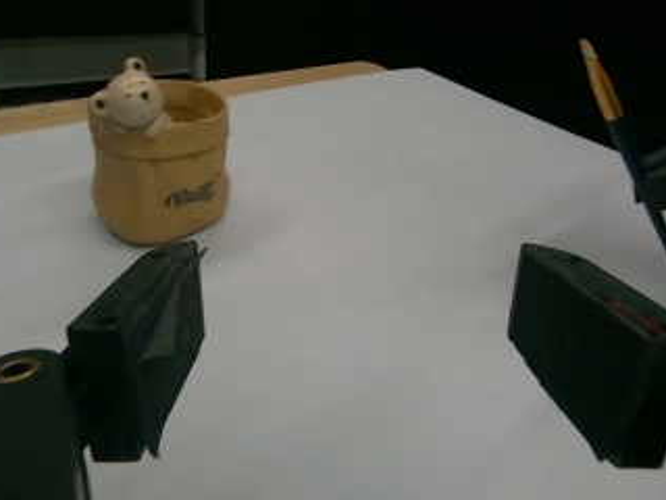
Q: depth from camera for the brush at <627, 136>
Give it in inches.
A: 9.2
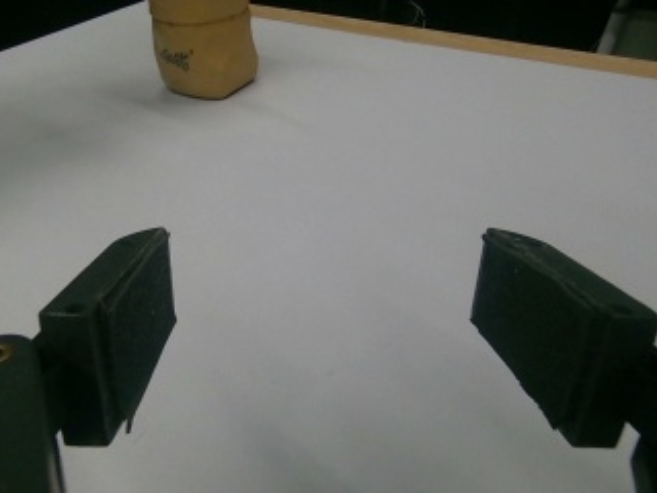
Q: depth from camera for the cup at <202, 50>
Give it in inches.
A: 12.7
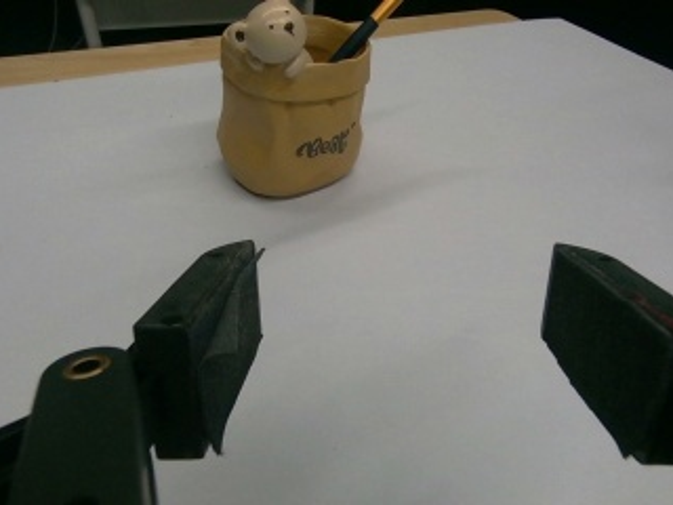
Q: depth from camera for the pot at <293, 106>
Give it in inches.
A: 9.0
